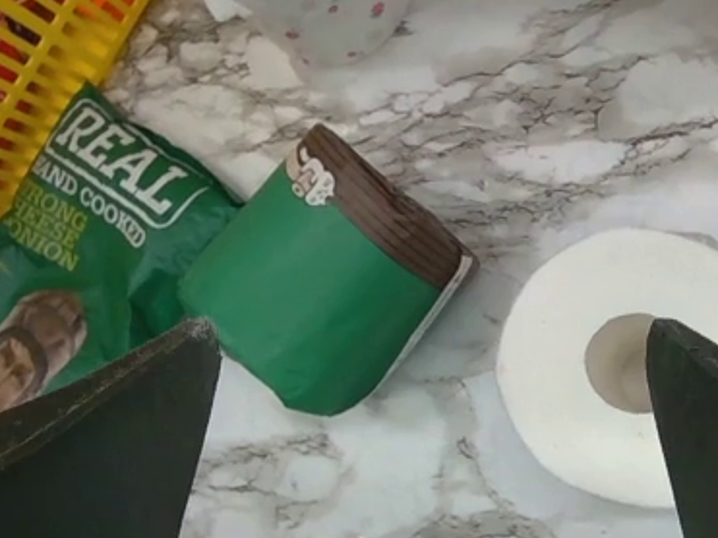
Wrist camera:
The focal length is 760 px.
Input: Adding atmospheric haze in post, where far objects fade toward gray, which of the dark green package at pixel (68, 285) or the roll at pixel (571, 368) would keep more of its original color?
Output: The roll
Input: Imagine walking toward the camera from a point far beyond both objects along its line of sight. Which would you reach second, the roll or the dark green package?
Output: The roll
Input: If this image were rotated 180 degrees, which side of the dark green package would the gripper be on, left or right?
Output: Left
Input: Does moving the roll a short way to the left in the image take it farther from the dark green package?
Output: No
Input: Panning which way, right or left, would carry the roll out of view before it ever reaches the centre?
Output: Left
